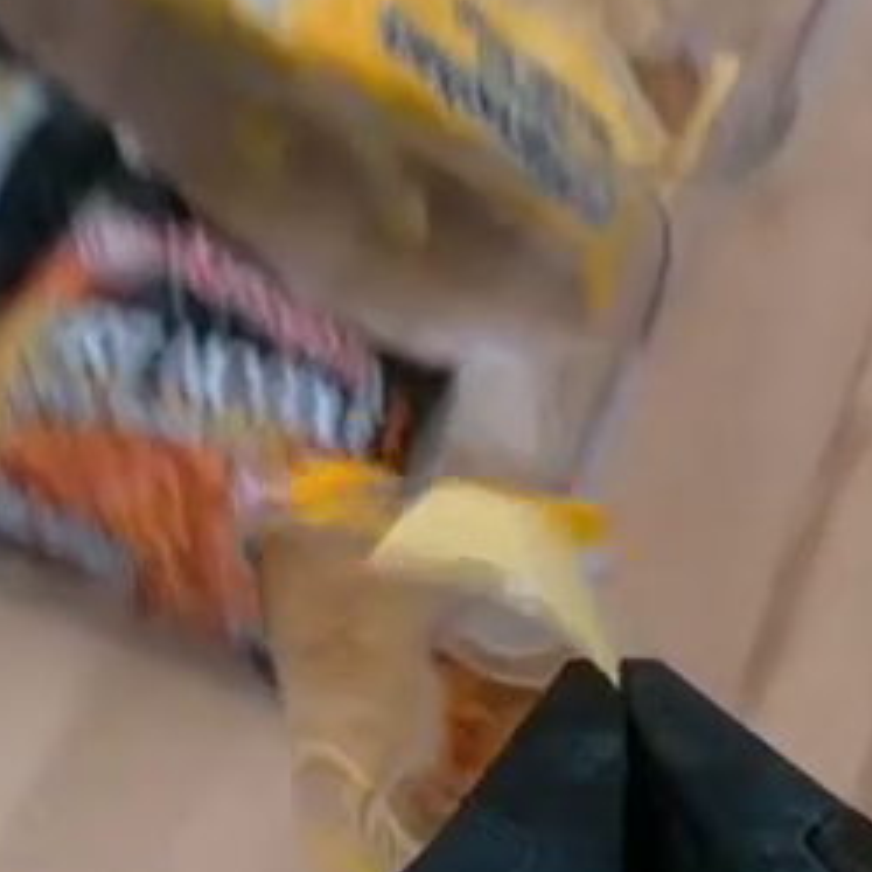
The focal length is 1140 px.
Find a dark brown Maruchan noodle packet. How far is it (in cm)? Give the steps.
Position in the image: (89, 428)
Edges: (55, 561), (254, 265)
Span in the image = sqrt((254 - 55)^2 + (561 - 265)^2) = 357 px
Physical span ≈ 10.2 cm
Distance from the camera = focal length * physical span / span in the image = 1140 * 10.2 / 357 = 32.6 cm
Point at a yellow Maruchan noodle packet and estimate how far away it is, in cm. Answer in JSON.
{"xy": [432, 611], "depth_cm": 10.9}
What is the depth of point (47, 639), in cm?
35.0
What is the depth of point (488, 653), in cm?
10.9
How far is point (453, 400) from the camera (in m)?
0.390
